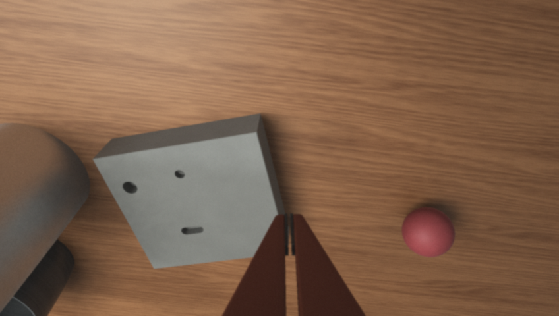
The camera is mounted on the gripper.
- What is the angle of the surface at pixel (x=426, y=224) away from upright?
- 26°
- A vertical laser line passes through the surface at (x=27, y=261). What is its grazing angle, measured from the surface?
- 1°
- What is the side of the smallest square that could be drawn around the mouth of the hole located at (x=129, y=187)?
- 1.1 centimeters
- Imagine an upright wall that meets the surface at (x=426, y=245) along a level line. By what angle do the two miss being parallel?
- 66°
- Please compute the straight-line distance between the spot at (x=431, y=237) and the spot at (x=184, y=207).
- 18.8 centimeters
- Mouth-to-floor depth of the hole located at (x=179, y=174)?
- 0.5 centimeters
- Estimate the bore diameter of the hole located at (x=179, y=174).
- 0.7 centimeters
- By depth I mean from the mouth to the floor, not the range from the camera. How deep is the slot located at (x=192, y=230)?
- 0.7 centimeters
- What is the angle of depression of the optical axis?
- 58°
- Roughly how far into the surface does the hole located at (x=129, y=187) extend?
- 1.0 centimeters
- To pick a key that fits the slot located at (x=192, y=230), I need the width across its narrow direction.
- 0.8 centimeters
